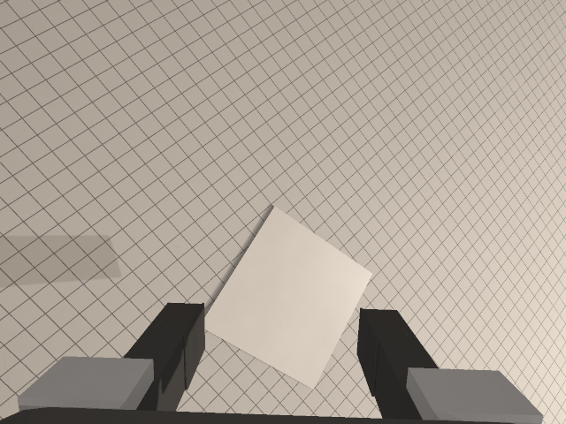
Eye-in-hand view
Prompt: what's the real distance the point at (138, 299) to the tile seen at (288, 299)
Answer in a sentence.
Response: My estimate is 0.101 m.

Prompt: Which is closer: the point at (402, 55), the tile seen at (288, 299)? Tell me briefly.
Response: Should be the tile seen at (288, 299).

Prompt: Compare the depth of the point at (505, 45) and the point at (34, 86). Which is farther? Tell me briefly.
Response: Probably the point at (505, 45).

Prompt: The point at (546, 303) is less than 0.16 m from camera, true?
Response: No

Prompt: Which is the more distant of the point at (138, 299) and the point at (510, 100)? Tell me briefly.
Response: the point at (510, 100)

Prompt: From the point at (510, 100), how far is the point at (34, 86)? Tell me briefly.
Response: About 0.407 m, straight-line.

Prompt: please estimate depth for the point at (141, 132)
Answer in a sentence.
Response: I'd estimate 0.209 m.

